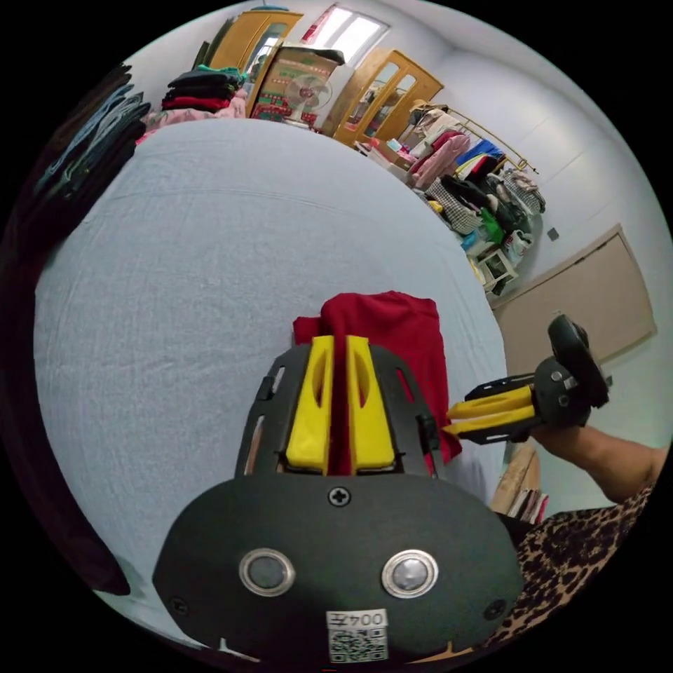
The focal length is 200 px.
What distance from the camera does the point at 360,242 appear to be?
0.295 meters

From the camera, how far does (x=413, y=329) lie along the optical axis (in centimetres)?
23.4

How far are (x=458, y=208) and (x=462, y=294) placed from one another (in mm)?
1195

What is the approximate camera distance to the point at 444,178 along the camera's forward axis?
1.003m

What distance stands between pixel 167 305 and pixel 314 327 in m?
0.148

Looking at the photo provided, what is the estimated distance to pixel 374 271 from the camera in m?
0.284

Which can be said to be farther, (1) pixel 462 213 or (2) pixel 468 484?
(1) pixel 462 213

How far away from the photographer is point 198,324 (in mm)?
155

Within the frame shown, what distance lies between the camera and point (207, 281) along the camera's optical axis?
170 mm

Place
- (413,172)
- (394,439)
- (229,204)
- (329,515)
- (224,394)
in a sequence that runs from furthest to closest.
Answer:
(413,172) → (229,204) → (224,394) → (394,439) → (329,515)

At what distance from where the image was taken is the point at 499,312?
1.665 m

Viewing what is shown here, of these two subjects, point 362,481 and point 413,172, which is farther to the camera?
point 413,172

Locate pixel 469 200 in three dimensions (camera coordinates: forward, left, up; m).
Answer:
(1.012, -0.943, 1.025)

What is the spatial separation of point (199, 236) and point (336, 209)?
233mm

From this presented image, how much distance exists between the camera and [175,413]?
0.405 feet

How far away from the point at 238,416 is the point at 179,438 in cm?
5.7

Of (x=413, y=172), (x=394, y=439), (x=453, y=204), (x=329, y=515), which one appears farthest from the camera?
(x=413, y=172)

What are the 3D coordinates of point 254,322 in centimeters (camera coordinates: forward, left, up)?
(18.1, 8.1, 2.0)

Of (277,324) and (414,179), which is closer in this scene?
(277,324)

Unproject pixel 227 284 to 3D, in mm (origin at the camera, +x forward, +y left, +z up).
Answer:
(179, 114, 60)

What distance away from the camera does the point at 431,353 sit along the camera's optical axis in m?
0.241

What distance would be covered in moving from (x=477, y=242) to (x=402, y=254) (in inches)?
60.61
